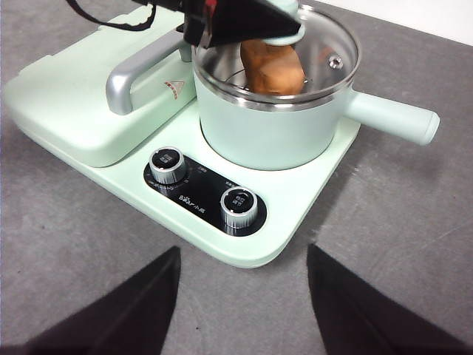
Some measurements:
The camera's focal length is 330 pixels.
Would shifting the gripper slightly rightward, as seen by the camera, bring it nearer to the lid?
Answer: Yes.
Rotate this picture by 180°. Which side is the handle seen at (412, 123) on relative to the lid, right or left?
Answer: Left.
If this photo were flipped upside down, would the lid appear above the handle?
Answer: No.
